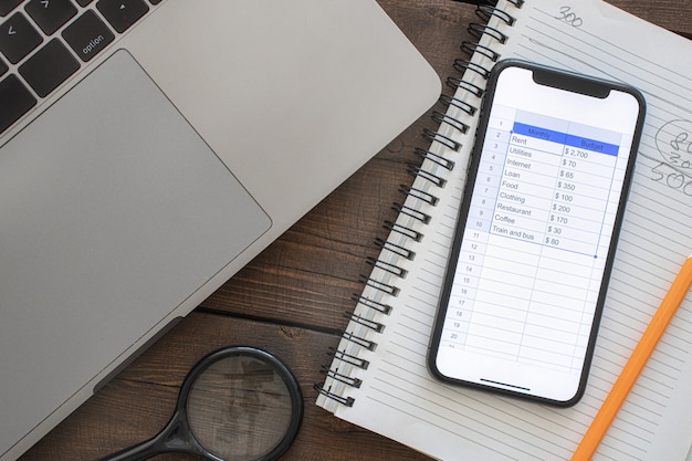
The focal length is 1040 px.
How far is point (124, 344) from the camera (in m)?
0.434
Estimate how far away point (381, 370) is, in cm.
46.5
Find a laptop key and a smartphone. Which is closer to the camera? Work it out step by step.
Laptop key: at (49, 67), depth ≈ 40.7 cm
Smartphone: at (537, 232), depth ≈ 46.2 cm
Compare the depths: 40.7 < 46.2
Answer: laptop key
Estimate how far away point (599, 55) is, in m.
0.467
